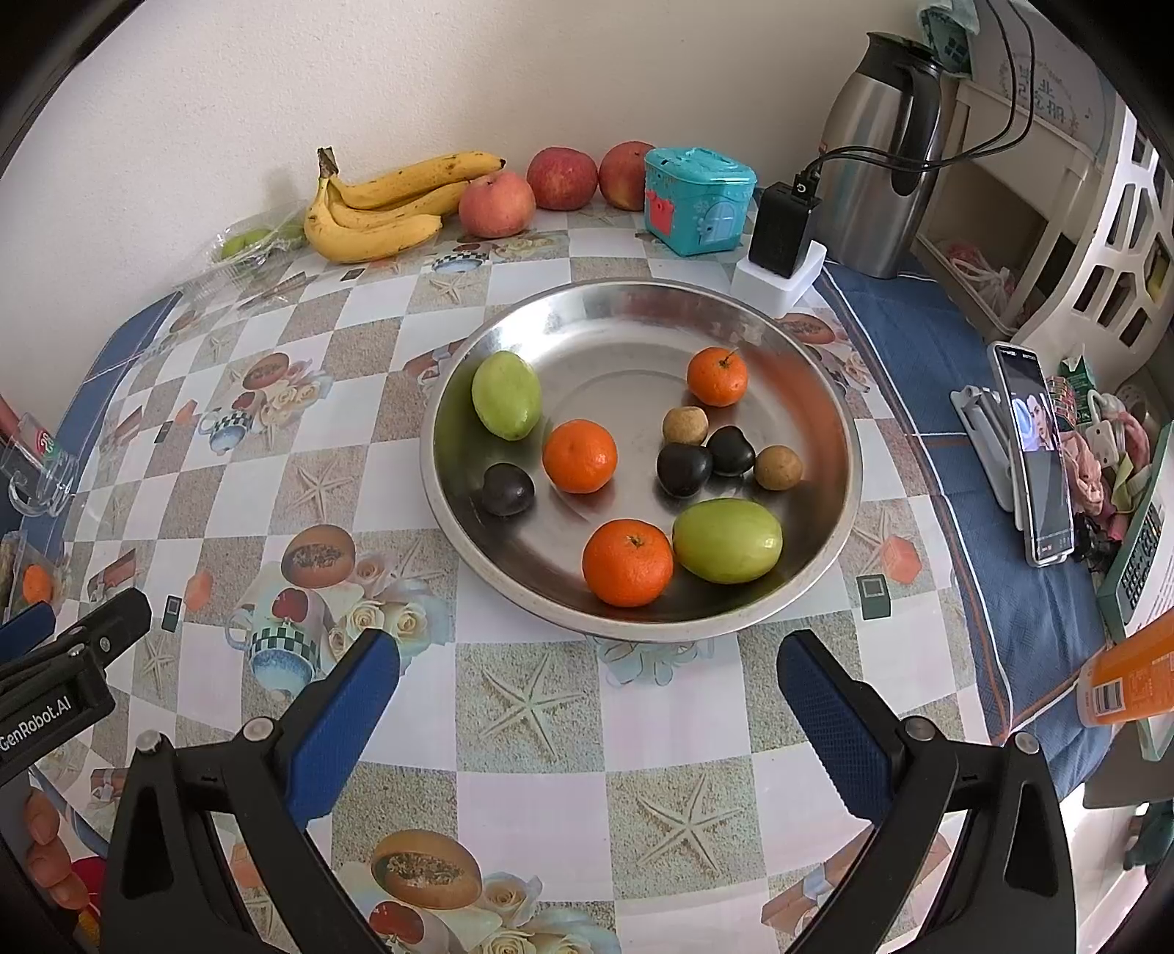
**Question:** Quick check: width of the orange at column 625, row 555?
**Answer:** 0.039 m

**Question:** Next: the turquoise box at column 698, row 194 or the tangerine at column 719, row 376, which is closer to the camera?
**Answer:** The tangerine

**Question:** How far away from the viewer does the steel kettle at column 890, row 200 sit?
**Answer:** 0.284 m

